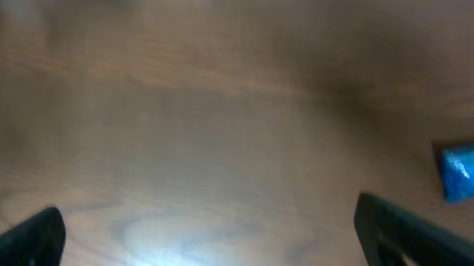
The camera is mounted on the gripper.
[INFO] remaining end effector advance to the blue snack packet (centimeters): 20.6
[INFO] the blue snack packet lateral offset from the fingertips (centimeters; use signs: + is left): -30.1
